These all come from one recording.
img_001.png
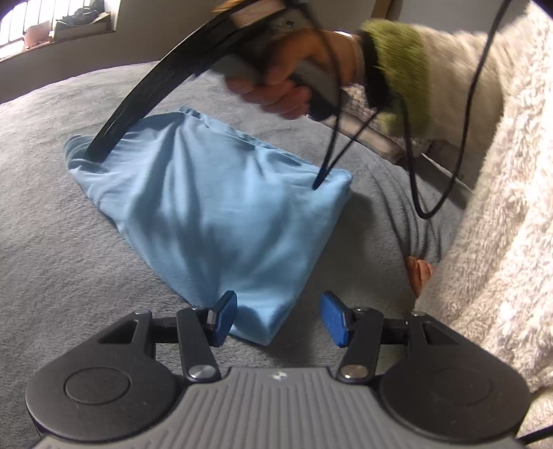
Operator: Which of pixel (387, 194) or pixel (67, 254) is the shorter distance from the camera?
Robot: Pixel (67, 254)
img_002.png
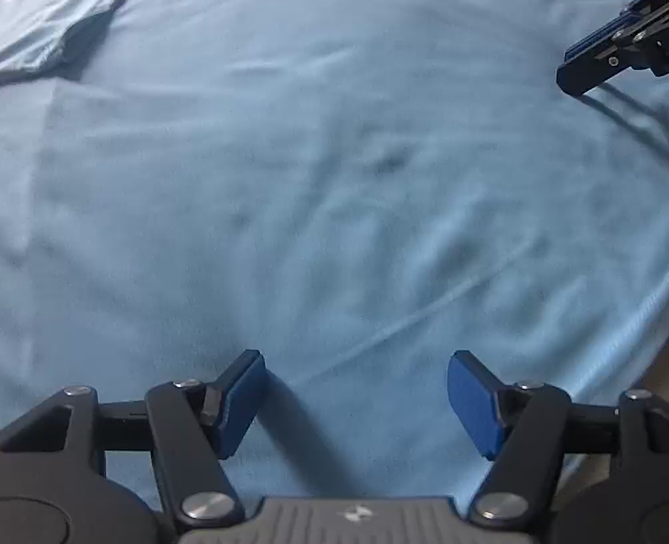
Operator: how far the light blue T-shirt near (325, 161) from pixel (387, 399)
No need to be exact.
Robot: 10 cm
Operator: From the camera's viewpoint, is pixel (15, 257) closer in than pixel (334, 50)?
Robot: Yes
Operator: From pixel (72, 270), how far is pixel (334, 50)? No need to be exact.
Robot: 16 cm
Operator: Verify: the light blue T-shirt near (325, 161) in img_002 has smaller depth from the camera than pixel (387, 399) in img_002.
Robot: No
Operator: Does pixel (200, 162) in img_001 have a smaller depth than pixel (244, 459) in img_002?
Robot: No
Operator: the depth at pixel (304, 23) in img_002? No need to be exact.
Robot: 24 cm
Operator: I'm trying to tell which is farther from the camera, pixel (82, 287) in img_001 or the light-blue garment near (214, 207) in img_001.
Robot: The light-blue garment near (214, 207) in img_001
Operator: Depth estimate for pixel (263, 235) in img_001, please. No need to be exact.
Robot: 21 cm
